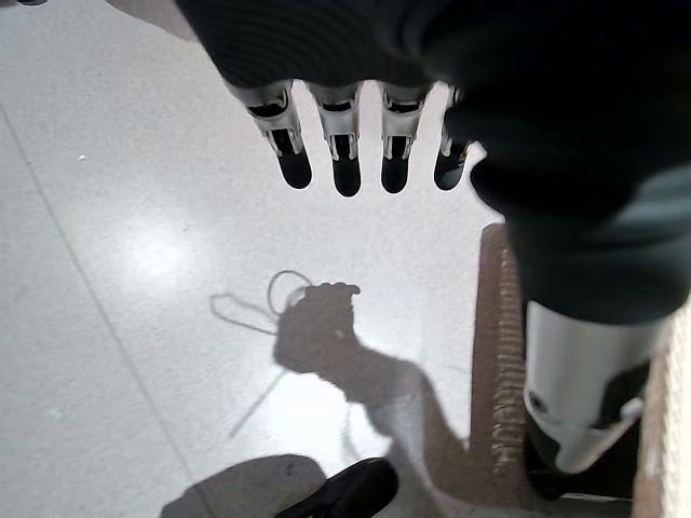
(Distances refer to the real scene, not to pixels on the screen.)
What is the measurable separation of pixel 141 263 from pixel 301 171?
1.538 ft

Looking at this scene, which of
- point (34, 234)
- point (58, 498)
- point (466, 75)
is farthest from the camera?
point (34, 234)

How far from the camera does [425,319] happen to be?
54.5cm

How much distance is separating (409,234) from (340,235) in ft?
0.388

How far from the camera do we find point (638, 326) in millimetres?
71

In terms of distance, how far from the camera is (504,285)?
57.2 centimetres

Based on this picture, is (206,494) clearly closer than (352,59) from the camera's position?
No

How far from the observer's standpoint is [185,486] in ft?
1.489

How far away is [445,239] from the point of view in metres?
0.581

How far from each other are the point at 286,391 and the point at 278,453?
84 mm

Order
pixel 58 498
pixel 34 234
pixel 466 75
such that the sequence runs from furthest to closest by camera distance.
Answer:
pixel 34 234 → pixel 58 498 → pixel 466 75

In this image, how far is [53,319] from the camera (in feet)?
1.609

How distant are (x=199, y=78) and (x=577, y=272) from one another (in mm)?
724

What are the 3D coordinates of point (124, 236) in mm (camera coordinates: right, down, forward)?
(-357, -65, 530)

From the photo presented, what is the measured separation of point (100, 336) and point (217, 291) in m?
0.171

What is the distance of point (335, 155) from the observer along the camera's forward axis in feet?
0.552

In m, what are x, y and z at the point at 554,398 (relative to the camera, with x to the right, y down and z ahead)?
(0.055, 0.033, 0.092)

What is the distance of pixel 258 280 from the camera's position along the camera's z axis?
53.2 centimetres

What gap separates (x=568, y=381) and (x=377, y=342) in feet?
1.474

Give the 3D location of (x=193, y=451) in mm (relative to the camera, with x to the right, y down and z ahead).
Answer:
(-218, 238, 465)

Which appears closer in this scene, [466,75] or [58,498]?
[466,75]

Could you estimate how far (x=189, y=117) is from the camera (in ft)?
1.933
